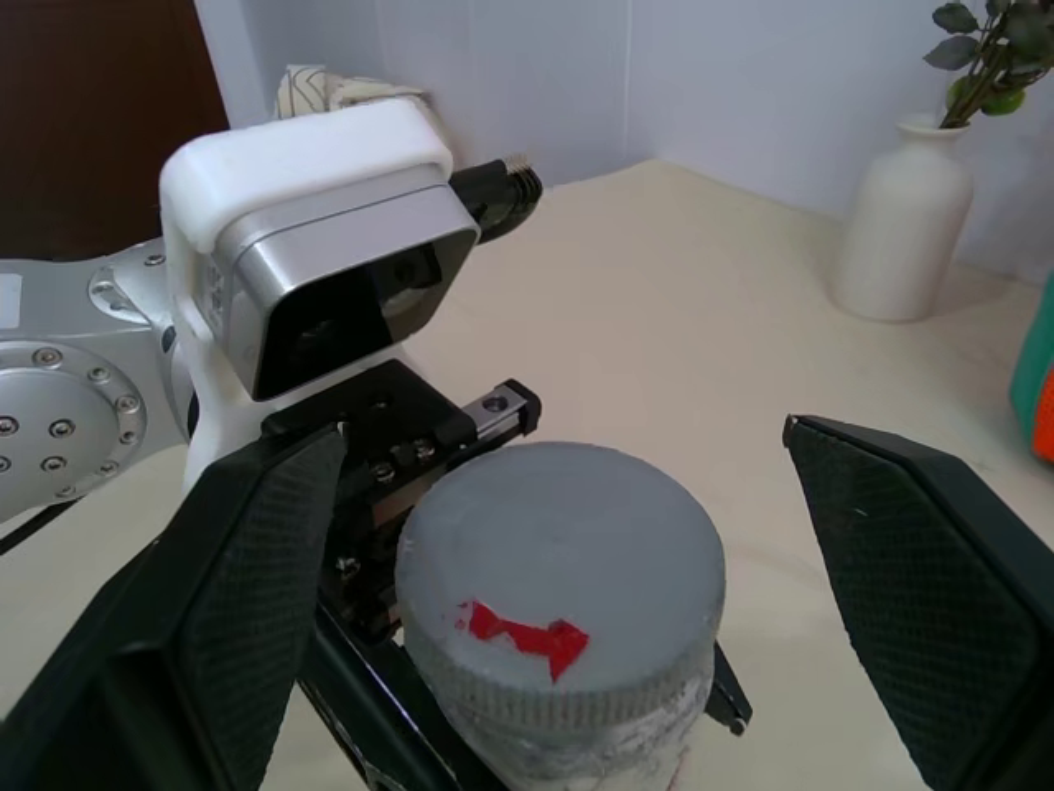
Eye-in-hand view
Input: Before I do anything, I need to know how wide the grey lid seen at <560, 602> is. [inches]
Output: 1.8 in, roughly.
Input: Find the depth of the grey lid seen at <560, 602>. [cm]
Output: 8.7 cm or so.
